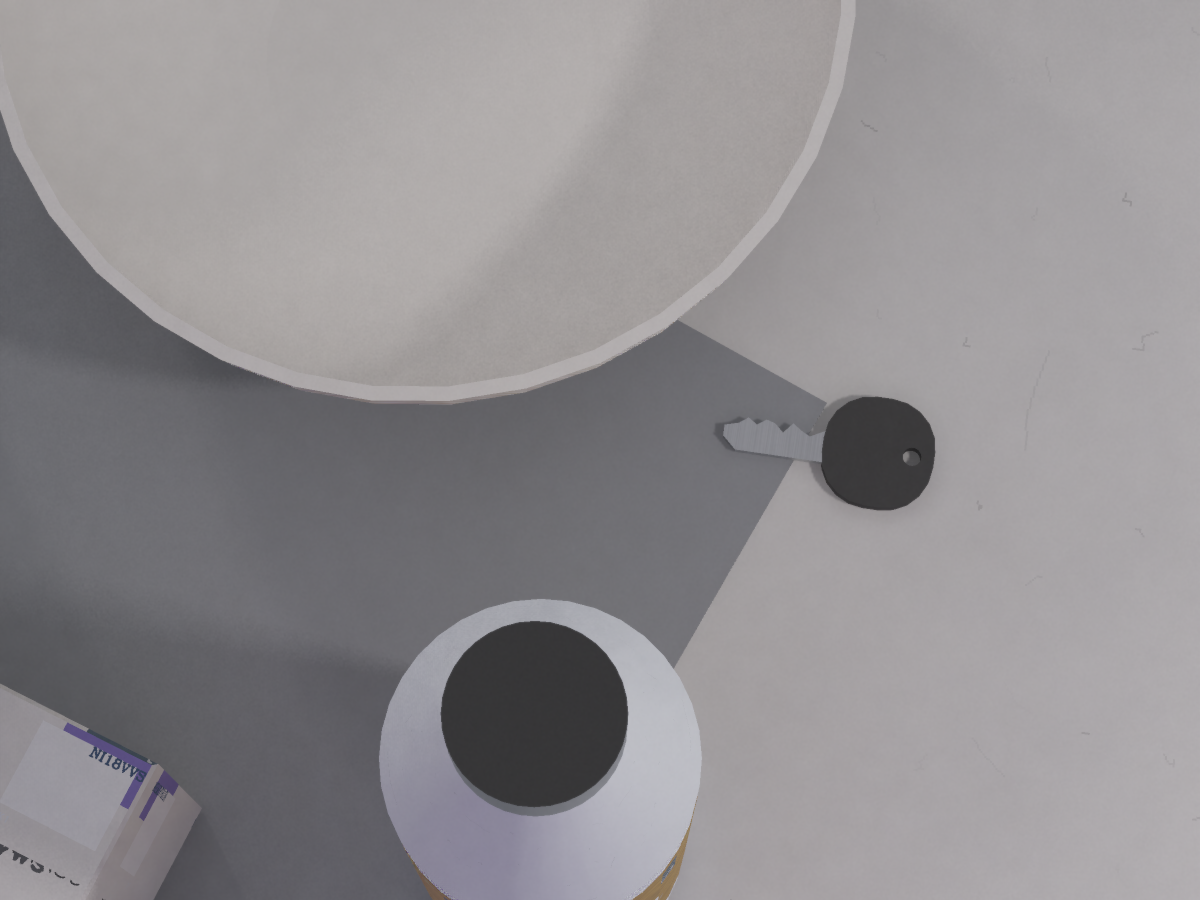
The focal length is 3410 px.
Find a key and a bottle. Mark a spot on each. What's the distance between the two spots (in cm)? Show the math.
Key: at (854, 450), depth ≈ 73.6 cm
Bottle: at (542, 758), depth ≈ 54.2 cm
Difference in the image plane ≈ 8.1 cm
Depth difference = 73.6 - 54.2 = 19.4 cm
Straight-line distance = sqrt(difference in the image plane^2 + depth difference^2) = sqrt(8.1^2 + 19.4^2) = 21.0 cm
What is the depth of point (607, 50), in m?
0.754
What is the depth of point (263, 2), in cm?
75.7
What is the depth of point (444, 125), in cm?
75.1
